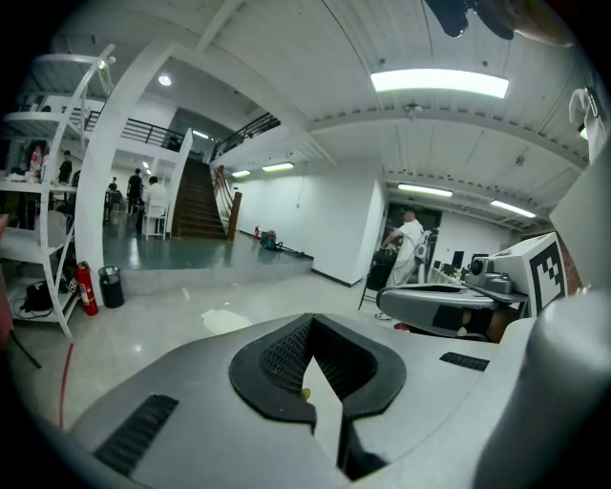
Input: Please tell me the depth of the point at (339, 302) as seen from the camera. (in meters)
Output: 2.14
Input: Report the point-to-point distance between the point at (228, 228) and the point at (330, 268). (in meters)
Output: 2.71
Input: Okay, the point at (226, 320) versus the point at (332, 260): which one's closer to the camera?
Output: point at (226, 320)
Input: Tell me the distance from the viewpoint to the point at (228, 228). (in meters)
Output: 3.38
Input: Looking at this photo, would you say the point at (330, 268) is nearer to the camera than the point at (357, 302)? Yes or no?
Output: No.
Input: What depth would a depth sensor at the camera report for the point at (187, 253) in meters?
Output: 1.78
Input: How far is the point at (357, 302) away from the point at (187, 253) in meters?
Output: 2.80
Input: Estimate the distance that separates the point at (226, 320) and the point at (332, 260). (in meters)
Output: 2.66
